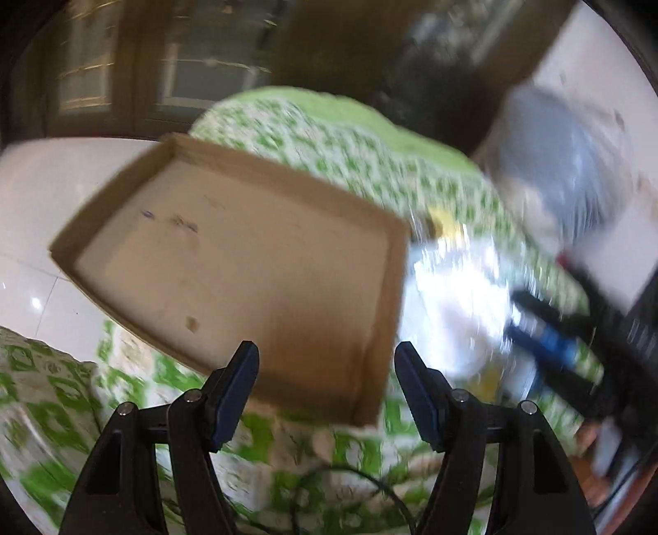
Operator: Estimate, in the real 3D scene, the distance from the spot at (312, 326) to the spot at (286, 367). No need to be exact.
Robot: 4 cm
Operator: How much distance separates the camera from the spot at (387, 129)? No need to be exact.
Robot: 46 cm
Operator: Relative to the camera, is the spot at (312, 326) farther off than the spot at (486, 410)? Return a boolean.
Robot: true
